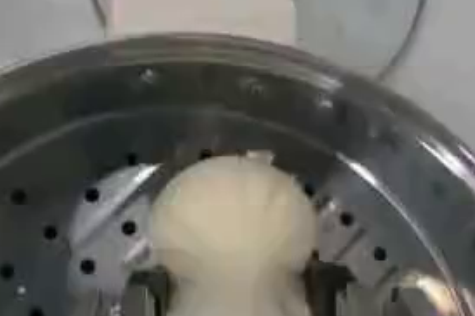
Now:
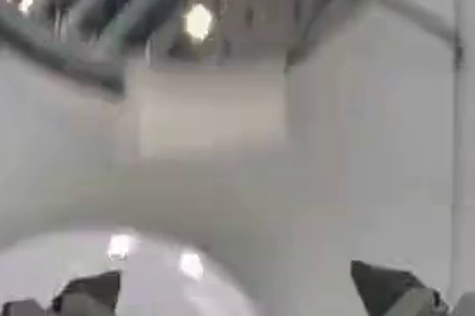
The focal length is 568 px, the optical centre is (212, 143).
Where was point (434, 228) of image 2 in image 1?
out of view
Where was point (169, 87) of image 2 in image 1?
out of view
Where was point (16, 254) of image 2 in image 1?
out of view
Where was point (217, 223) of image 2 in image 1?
out of view
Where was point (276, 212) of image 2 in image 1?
out of view
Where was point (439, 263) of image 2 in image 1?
out of view
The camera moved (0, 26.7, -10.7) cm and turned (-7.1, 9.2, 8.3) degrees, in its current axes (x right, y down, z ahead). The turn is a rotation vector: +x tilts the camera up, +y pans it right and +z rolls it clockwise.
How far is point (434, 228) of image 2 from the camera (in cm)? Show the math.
Match in image 1: out of view, so can't triangulate
Estimated depth: about 52.6 cm
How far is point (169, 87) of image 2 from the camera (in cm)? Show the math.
Match in image 1: out of view, so can't triangulate
Estimated depth: about 28.1 cm
